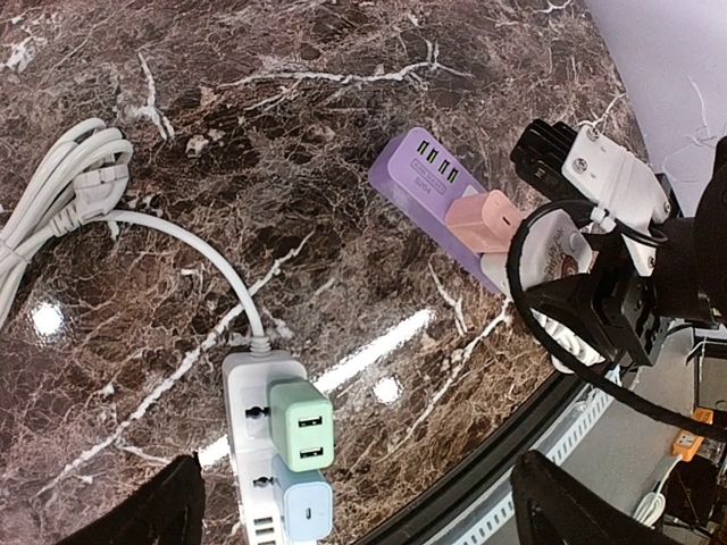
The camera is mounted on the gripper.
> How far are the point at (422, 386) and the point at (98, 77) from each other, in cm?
33.3 cm
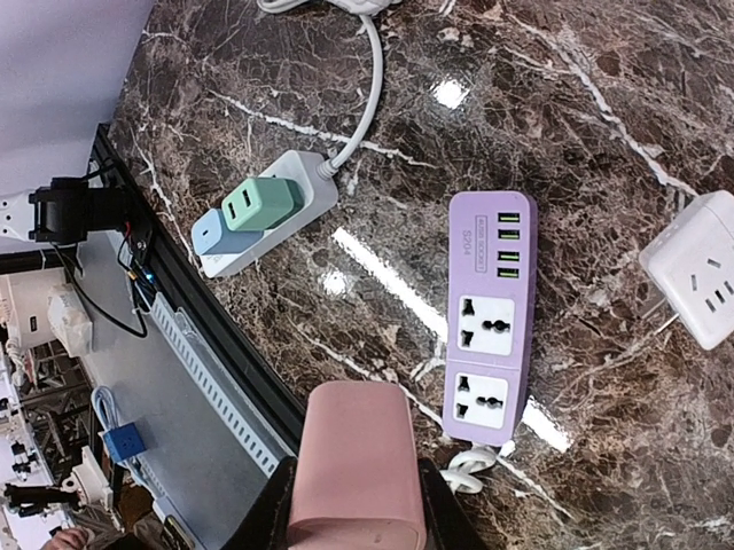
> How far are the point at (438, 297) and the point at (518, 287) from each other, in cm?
7.1 cm
